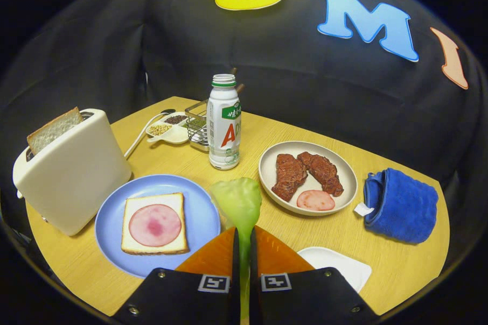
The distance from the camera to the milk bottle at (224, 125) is 29.4 cm.
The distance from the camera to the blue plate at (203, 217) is 24.1 cm.
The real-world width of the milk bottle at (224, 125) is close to 6.1 cm.
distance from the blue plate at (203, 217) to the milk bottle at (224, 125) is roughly 17.6 cm
